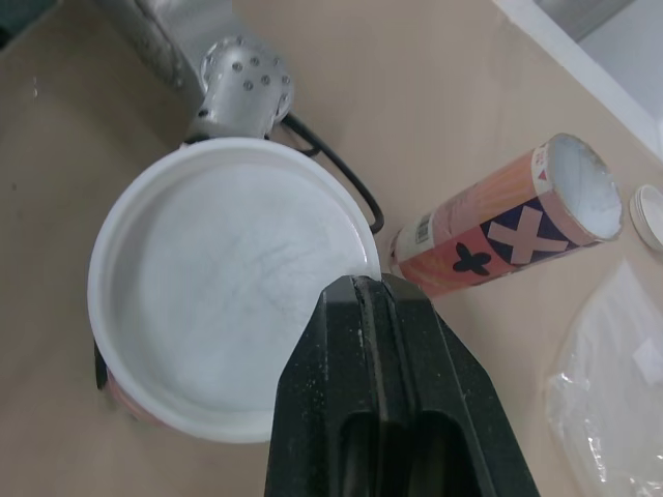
What's the distance to the spot at (423,369) from the camera position (centimeters)?
=> Maybe 6.1 centimeters.
How far does the camera sit from the white lid @ (223,281) (centimeters)?
=> It's about 10.1 centimeters away.
Give the depth of the spot at (418,309) relative to the camera. Answer in centimeters.
=> It's about 7.2 centimeters away.
